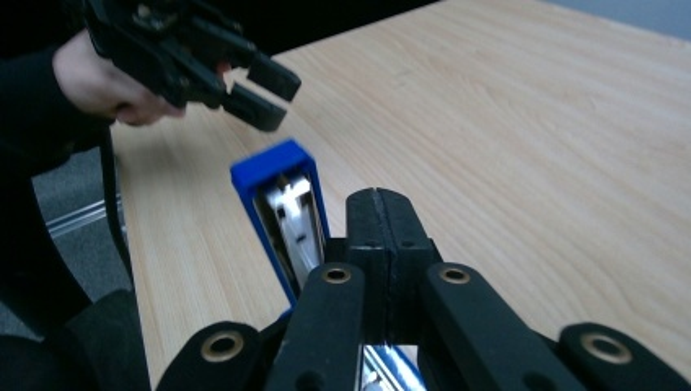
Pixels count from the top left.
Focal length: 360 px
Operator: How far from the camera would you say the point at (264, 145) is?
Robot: 13.3 inches
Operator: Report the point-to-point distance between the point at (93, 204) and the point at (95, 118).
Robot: 47.7 inches
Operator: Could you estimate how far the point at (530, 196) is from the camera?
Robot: 10.3 inches
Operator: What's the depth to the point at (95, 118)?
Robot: 10.7 inches
